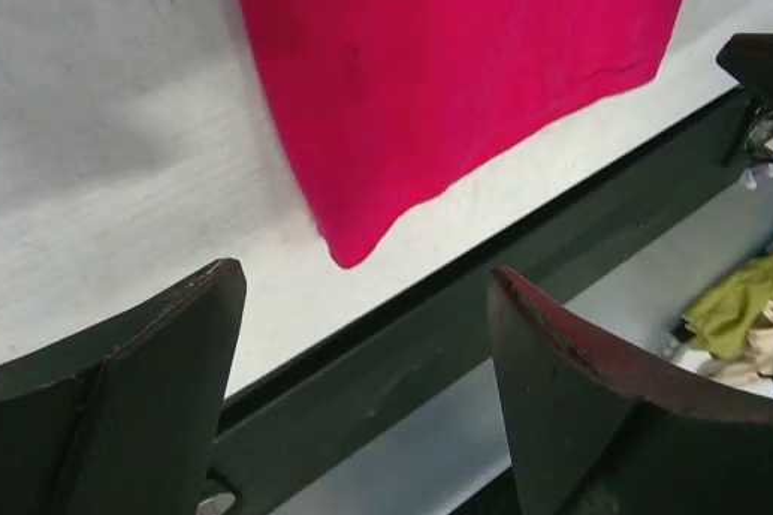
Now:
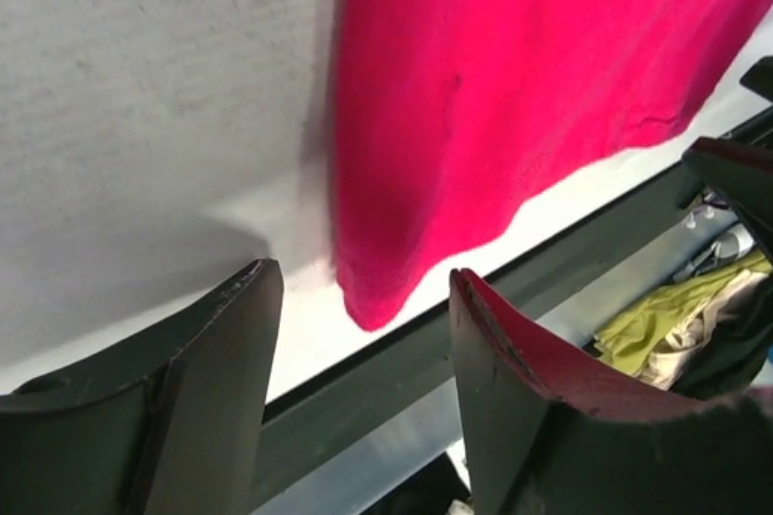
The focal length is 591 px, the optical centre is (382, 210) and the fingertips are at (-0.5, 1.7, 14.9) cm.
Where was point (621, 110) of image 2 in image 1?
[558, 64]
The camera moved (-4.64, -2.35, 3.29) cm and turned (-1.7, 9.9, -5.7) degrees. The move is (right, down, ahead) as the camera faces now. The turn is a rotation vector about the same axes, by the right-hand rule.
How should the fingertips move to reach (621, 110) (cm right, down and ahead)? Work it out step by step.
In image 1: (558, 64)
Lens distortion: small
With the camera's turn undone = (558, 64) rotated by (1.7, -9.9, 5.7) degrees = (466, 64)
Shift in x = 466 - 621 = -155 px
Pixels from centre = 466 - 382 = 84 px
Depth = (focal length * move right - pixels from centre * move ahead) / shift = (591 * (-4.64) - 84 * 3.29) / (-155) = (-2742.24 - 276.36) / (-155) = -3018.6 / (-155) = 19.5 cm
Right of the camera = (x - centre x) * depth / focal length = (621 - 382) * 19.5 / 591 = 7.9 cm
Down from the camera = (y - centre y) * depth / focal length = (110 - 210) * 19.5 / 591 = -3.3 cm
Offset = (right, down, depth) - fingertips = (7.9, -3.3, 19.5) - (-0.5, 1.7, 14.9) = (8.4, -5.0, 4.6) cm
Between the fingers? no
